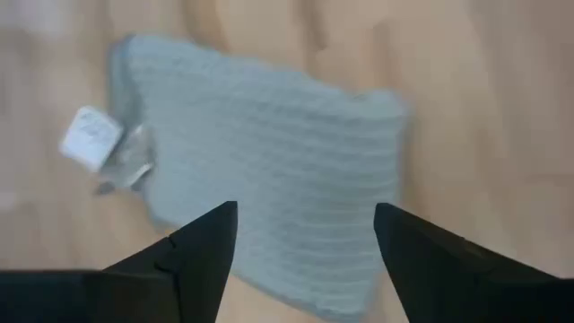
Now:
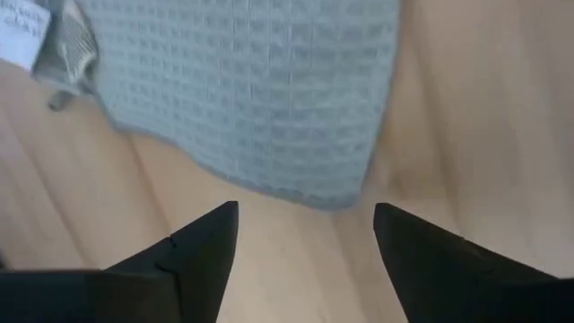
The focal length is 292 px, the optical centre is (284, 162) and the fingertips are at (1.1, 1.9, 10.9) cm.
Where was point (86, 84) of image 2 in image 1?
[137, 185]
